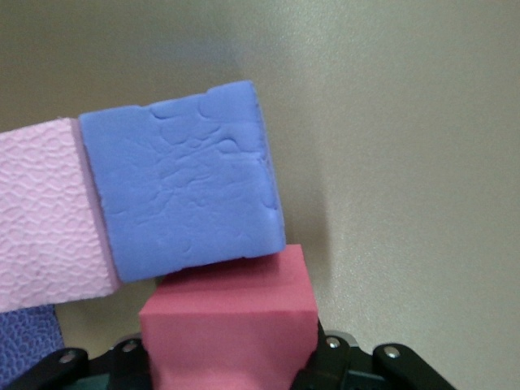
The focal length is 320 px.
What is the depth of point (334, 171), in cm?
16.0
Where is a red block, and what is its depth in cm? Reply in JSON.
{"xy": [228, 326], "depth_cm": 10.2}
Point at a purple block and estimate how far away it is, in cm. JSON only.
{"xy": [183, 196], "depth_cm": 10.7}
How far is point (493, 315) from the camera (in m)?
0.165
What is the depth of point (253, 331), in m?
0.102
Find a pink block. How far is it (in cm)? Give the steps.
Position in the image: (41, 220)
Endpoints: (32, 125), (60, 302)
Span in the image = sqrt((60 - 32)^2 + (302 - 125)^2) = 179 px
Physical span ≈ 6.0 cm
Depth = focal length * physical span / span in the image = 320 * 6.0 / 179 = 10.7 cm
